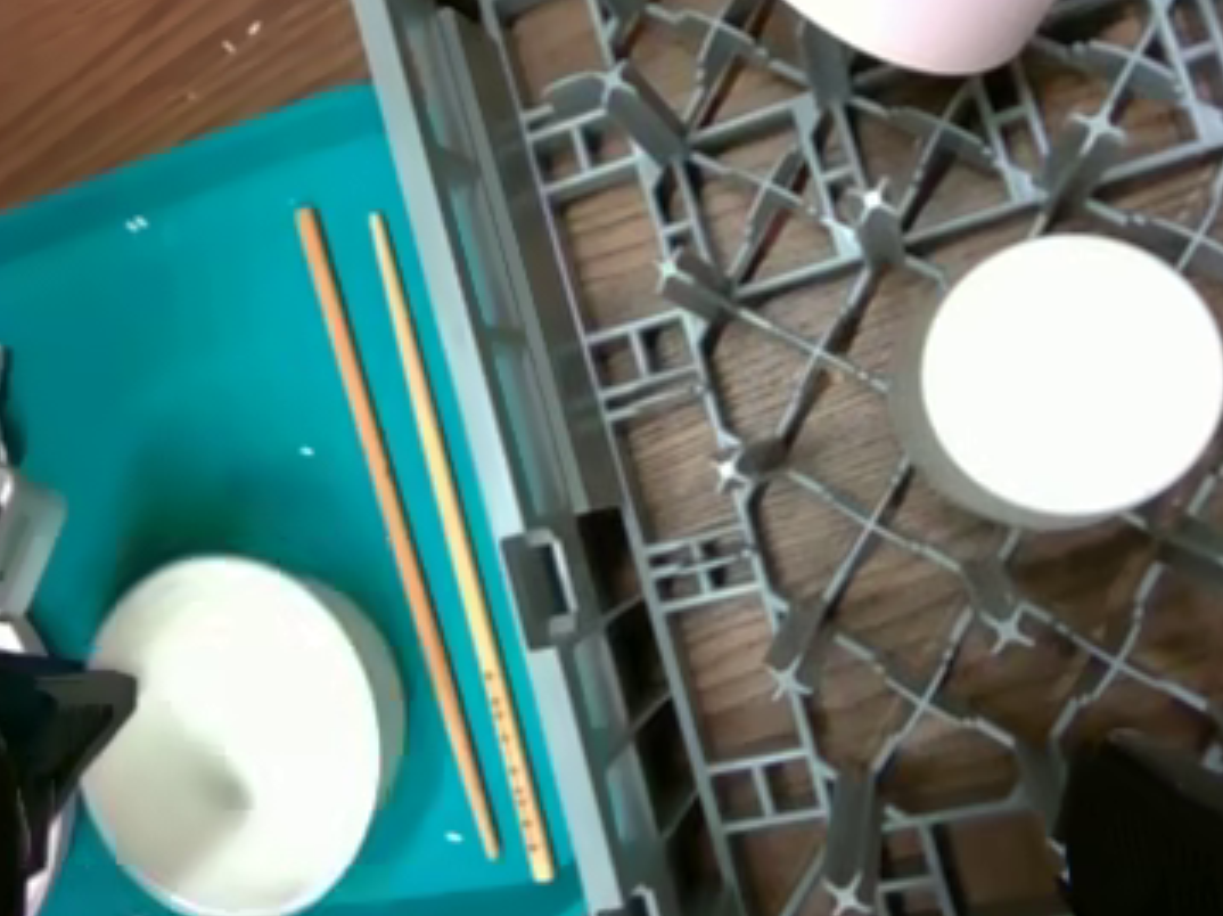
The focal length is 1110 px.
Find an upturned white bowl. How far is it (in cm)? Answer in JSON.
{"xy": [1074, 384], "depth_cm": 22.0}
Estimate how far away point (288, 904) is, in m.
0.369
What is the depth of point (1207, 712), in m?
0.308
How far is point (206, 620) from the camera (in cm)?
39.4
